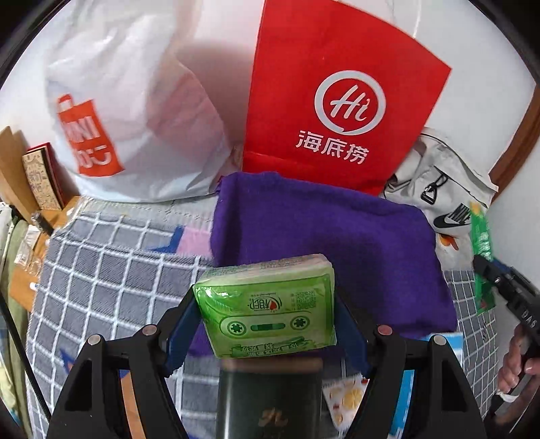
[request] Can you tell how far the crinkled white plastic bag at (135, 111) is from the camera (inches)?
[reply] I'd estimate 4.6in.
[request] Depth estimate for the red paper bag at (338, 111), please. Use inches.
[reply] About 7.7in from the camera.
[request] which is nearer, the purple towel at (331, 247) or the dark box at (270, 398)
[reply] The dark box, it seems.
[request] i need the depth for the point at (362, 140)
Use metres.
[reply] That's 0.222m.
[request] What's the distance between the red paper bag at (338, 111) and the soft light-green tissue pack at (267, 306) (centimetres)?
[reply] That's roughly 21.7cm.
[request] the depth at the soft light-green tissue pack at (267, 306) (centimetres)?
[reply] The depth is 9.7cm.
